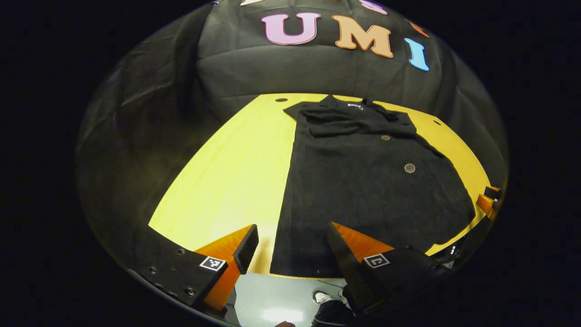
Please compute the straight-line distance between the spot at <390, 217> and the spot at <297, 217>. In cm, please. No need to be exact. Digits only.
12
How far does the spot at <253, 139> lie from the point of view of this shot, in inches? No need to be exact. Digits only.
12
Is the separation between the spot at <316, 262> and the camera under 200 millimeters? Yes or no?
yes
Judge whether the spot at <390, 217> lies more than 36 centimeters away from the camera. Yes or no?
no
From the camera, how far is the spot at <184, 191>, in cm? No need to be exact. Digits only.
20
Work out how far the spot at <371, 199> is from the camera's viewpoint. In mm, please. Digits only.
172
